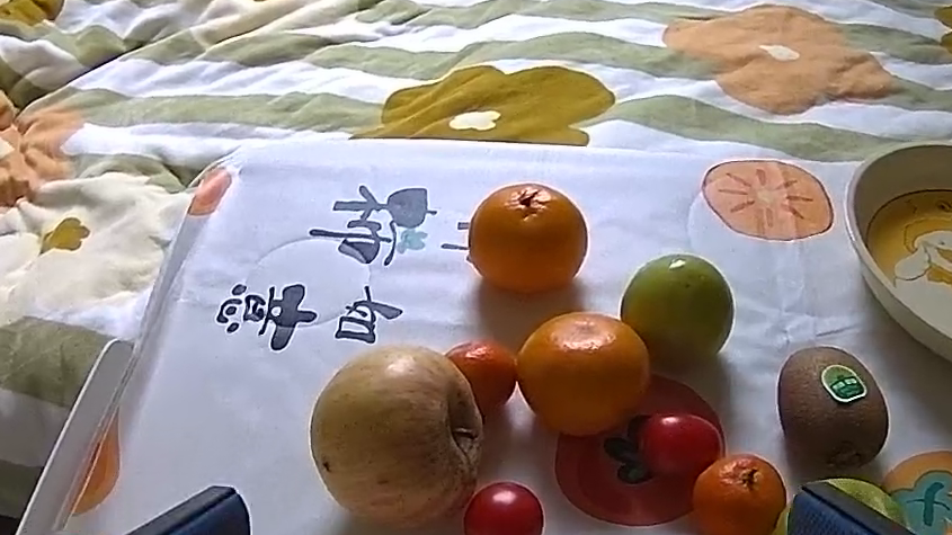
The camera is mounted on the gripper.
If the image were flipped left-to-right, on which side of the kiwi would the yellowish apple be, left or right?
right

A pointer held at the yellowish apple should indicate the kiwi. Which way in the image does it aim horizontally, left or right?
right

